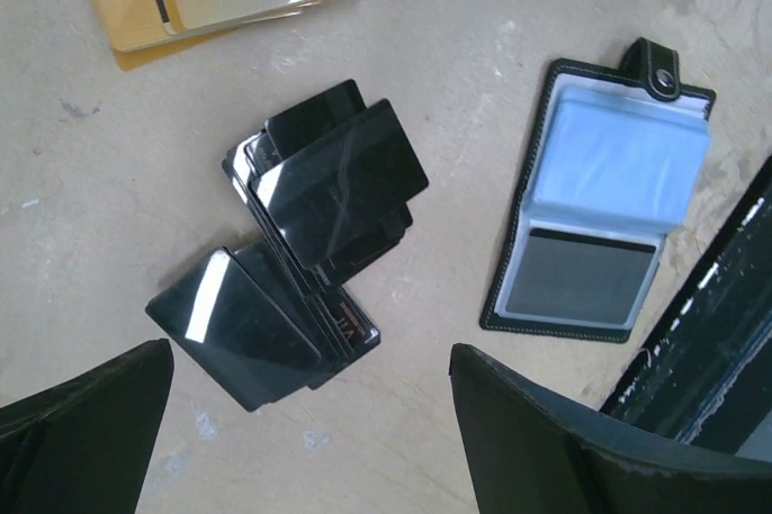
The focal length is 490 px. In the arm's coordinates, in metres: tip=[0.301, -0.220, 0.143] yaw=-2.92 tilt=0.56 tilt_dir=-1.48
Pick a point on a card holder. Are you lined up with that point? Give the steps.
Card holder: at (620, 138)
Spot straight below the gripper: (300, 261)
Gap right in the picture ~ 0.174 m
Gap up in the picture ~ 0.064 m
Picture right, in the arm's axes = (cos(yaw), sin(yaw)) = (cos(-2.92), sin(-2.92)) = (-0.976, -0.220)
Picture up, in the arm's axes = (-sin(yaw), cos(yaw)) = (0.220, -0.976)
Move = gap right * picture right + gap up * picture up = 0.174 * (-0.976, -0.220) + 0.064 * (0.220, -0.976) = (-0.156, -0.101) m
Goal = tip + move = (0.301, -0.220) + (-0.156, -0.101) = (0.145, -0.321) m
Distance to move = sqrt((-0.156)**2 + (-0.101)**2) = 0.186 m
Lined up (within 0.02 m)? 0.186 >= 0.02, so no
